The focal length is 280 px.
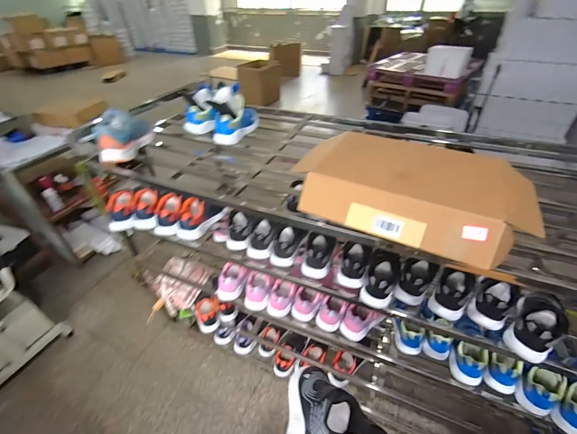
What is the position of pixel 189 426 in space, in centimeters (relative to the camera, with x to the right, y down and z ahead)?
(-40.7, 86.1, 113.6)

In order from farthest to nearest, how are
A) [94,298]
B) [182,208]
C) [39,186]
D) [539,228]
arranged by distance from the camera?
[94,298], [39,186], [182,208], [539,228]

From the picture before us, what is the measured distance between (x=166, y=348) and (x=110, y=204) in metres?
0.874

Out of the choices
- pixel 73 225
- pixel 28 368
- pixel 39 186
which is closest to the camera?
pixel 28 368

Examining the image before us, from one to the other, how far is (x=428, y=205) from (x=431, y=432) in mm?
1123

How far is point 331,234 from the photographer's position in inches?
23.41

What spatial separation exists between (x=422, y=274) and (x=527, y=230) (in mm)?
246

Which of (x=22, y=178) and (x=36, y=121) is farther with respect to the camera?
(x=36, y=121)

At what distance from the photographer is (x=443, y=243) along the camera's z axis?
0.477m

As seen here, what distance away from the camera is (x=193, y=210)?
87.4cm

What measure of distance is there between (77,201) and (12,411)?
1.010 metres

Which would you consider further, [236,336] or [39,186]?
[39,186]

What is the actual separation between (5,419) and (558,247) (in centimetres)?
223.8

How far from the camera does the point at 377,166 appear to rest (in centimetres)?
66.6

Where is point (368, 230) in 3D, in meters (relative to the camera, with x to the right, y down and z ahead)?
(0.154, 0.027, 0.532)

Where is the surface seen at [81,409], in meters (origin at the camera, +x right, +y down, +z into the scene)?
(-0.891, 0.825, 1.185)

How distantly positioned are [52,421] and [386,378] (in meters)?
1.429

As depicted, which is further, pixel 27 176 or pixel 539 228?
pixel 27 176

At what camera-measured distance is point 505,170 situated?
1.780 feet

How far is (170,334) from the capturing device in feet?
4.710

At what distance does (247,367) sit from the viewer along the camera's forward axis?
4.282ft

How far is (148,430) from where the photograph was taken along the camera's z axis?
3.700ft

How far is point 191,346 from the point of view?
1.377 m
